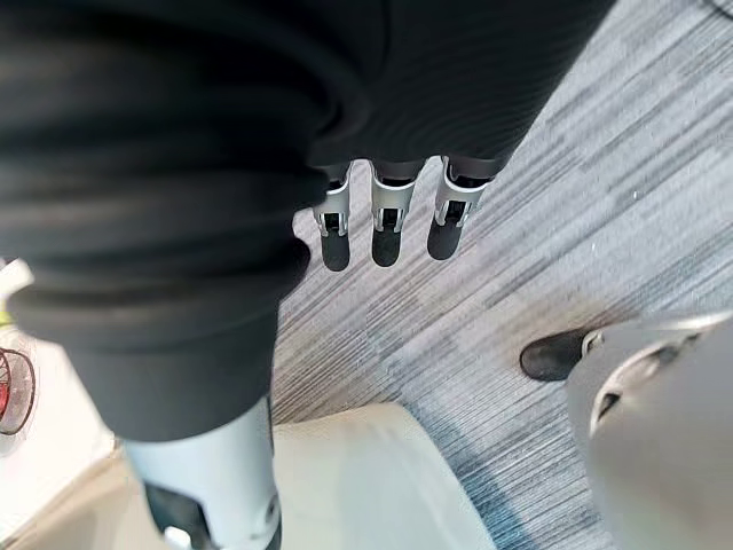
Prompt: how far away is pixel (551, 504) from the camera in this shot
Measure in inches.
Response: 19.4

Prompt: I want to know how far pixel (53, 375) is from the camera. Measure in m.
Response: 0.538

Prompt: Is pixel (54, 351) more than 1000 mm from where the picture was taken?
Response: No.

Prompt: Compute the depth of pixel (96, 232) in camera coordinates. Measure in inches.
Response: 1.7

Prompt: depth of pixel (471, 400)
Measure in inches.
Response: 21.6

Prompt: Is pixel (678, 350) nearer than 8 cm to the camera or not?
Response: No.

